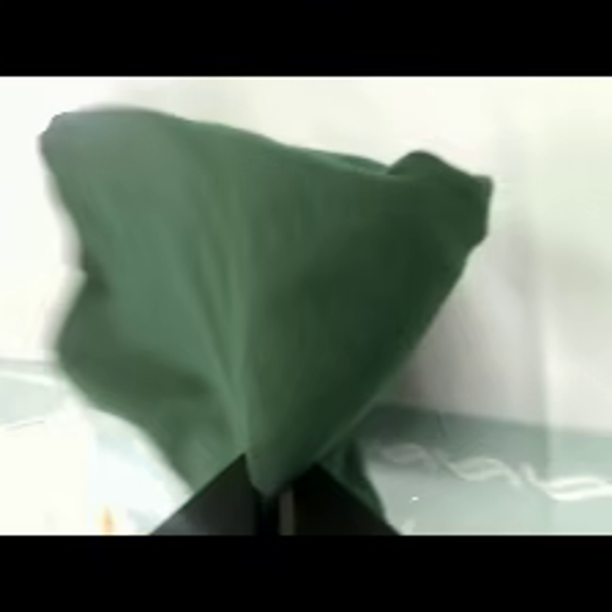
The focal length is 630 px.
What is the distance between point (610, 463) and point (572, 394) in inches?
0.91

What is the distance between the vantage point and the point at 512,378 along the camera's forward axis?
213mm

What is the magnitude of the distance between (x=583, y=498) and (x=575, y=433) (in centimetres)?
2.2

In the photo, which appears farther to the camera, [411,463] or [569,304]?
[411,463]

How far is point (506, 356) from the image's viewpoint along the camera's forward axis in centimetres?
21.2

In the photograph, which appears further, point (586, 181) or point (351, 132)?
point (351, 132)

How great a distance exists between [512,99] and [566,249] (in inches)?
1.98

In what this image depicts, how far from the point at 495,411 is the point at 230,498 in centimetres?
11.5

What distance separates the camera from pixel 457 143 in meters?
0.213

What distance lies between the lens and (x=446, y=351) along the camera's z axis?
232 millimetres

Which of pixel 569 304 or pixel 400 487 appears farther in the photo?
pixel 400 487

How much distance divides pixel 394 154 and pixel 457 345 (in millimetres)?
75

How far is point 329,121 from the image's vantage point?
0.258m

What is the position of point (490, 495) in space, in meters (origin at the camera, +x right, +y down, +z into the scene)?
(0.082, 0.057, 0.230)

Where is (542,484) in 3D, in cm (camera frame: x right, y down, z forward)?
(9.4, 4.9, 21.3)

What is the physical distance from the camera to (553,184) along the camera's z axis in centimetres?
18.7

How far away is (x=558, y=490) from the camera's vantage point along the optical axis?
208mm

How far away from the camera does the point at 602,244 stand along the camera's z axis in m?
0.179

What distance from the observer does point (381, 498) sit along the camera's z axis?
272 millimetres

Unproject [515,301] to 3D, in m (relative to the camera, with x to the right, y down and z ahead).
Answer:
(0.081, -0.012, 0.205)

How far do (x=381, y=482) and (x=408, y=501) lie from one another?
0.050 feet
